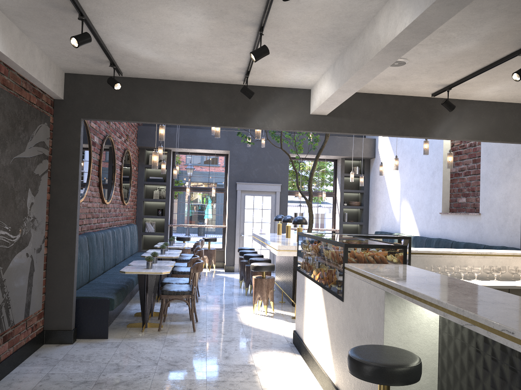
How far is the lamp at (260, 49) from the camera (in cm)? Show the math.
Endpoints: (260, 34), (268, 54)
Physical span ≈ 17.7 cm
Apparent span = √((268 - 260)² + (54 - 34)²) = 22 px
Focal length ≈ 450 px
Distance from the camera = focal length · physical span / apparent span = 450 · 17.7 / 22 = 362.0 cm
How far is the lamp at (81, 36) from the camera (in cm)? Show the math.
Endpoints: (78, 17), (88, 43)
Physical span ≈ 20.7 cm
Apparent span = √((88 - 78)² + (43 - 17)²) = 28 px
Distance from the camera = focal length · physical span / apparent span = 450 · 20.7 / 28 = 332.7 cm
